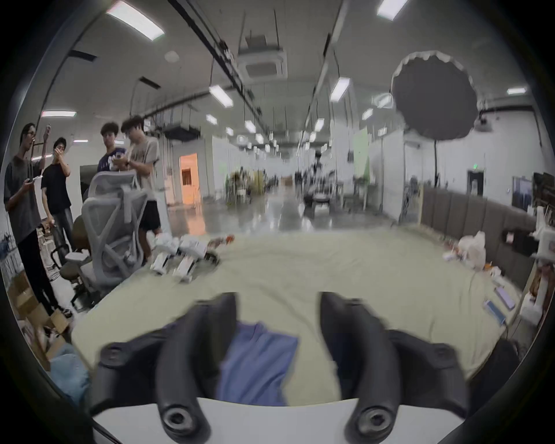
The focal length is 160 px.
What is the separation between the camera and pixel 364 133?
339.1 cm

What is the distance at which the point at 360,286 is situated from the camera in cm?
52.9

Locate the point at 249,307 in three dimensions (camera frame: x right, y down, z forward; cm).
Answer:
(-9.1, 27.3, 47.6)

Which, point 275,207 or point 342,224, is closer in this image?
point 342,224

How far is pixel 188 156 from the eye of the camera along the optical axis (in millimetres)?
6291

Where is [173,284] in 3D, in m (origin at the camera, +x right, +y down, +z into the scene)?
(-0.447, 0.268, 0.579)

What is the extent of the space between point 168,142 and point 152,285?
7.990 m

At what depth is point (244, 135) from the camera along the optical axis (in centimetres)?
682.1

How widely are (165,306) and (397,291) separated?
840 millimetres

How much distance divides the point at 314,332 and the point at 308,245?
0.591 metres

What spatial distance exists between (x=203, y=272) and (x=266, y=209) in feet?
13.020

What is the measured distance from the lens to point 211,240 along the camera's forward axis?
1.071m

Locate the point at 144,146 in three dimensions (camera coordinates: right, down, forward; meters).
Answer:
(-1.169, -0.666, 1.023)

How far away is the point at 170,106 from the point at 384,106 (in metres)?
8.551

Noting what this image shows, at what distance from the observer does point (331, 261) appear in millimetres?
733

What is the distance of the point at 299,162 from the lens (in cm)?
716.4

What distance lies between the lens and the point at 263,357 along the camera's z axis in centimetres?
29.5

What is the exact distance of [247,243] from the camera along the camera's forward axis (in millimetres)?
992

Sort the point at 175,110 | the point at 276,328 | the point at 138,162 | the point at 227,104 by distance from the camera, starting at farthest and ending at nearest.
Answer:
the point at 175,110
the point at 227,104
the point at 138,162
the point at 276,328

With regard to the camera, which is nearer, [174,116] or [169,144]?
[174,116]

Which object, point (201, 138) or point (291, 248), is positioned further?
point (201, 138)

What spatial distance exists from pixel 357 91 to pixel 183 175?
28.207ft

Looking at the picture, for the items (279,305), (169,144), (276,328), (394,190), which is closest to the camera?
(276,328)
